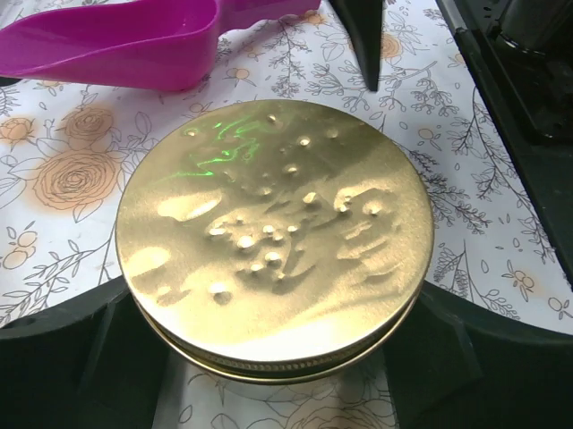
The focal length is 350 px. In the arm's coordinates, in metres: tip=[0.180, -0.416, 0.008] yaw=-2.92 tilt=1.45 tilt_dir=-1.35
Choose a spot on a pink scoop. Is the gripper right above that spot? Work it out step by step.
Pink scoop: pixel (141, 44)
Spot straight below the gripper: (276, 260)
Offset right in the image ≈ -0.067 m
Offset up in the image ≈ 0.091 m
Image right, in the arm's axes = (cos(yaw), sin(yaw)) = (cos(-2.92), sin(-2.92)) = (-0.976, -0.220)
Image up, in the arm's axes = (-sin(yaw), cos(yaw)) = (0.220, -0.976)
Move = offset right × image right + offset up × image up = -0.067 × (-0.976, -0.220) + 0.091 × (0.220, -0.976) = (0.085, -0.074) m
New position = tip + move = (0.180, -0.416) + (0.085, -0.074) = (0.265, -0.490) m
Length of the move = √(0.085² + (-0.074)²) = 0.113 m
Lined up (within 0.02 m)? 0.113 ≥ 0.02, so no
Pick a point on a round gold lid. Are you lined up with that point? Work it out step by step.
Round gold lid: pixel (275, 232)
Spot straight below the gripper: (276, 260)
Offset right in the image ≈ -0.003 m
Offset up in the image ≈ -0.024 m, after correcting for the viewing angle (in raw pixels, the point is above the landing spot)
Image right, in the arm's axes = (cos(yaw), sin(yaw)) = (cos(-2.92), sin(-2.92)) = (-0.976, -0.220)
Image up, in the arm's axes = (-sin(yaw), cos(yaw)) = (0.220, -0.976)
Move = offset right × image right + offset up × image up = -0.003 × (-0.976, -0.220) + (-0.024) × (0.220, -0.976) = (-0.002, 0.024) m
New position = tip + move = (0.180, -0.416) + (-0.002, 0.024) = (0.178, -0.392) m
Length of the move = √((-0.002)² + 0.024²) = 0.024 m
Lined up (within 0.02 m)? 0.024 ≥ 0.02, so no
